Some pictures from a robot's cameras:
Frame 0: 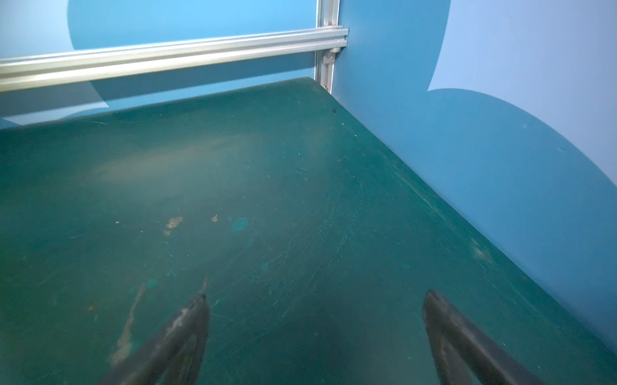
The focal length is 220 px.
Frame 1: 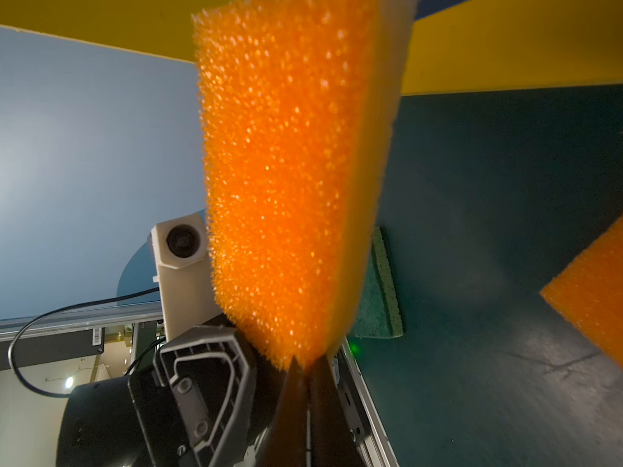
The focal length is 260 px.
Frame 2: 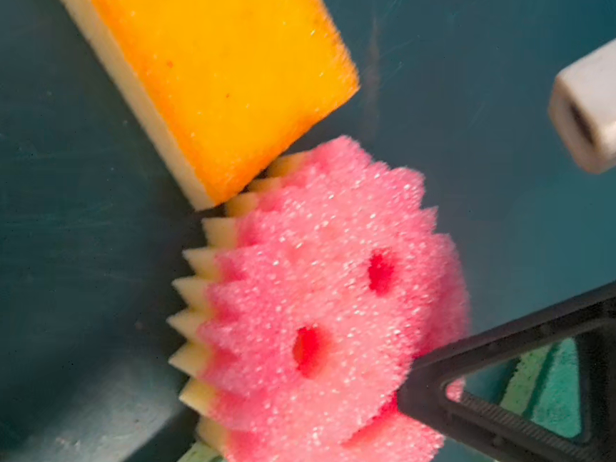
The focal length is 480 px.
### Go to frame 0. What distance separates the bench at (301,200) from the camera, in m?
0.271m

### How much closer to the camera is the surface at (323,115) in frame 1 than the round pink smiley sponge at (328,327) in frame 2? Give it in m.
0.080m

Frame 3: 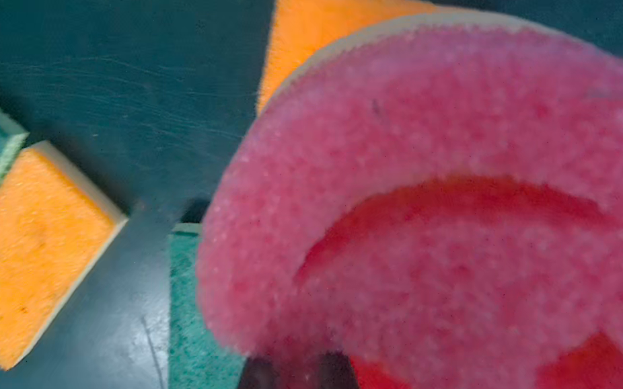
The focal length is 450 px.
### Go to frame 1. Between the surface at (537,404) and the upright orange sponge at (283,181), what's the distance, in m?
0.228m

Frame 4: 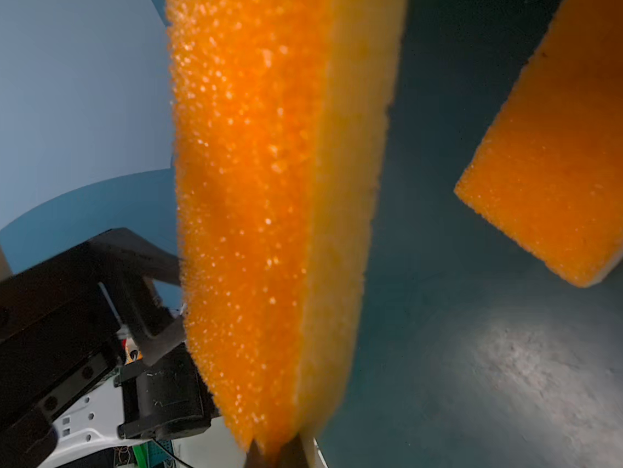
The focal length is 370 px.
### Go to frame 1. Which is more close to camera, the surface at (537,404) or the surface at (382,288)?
The surface at (537,404)

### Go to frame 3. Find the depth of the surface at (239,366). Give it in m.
0.275m

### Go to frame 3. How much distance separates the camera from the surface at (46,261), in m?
0.269m

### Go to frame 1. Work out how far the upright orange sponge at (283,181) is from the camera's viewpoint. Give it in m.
0.074m

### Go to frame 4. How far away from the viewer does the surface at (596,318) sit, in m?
0.174m

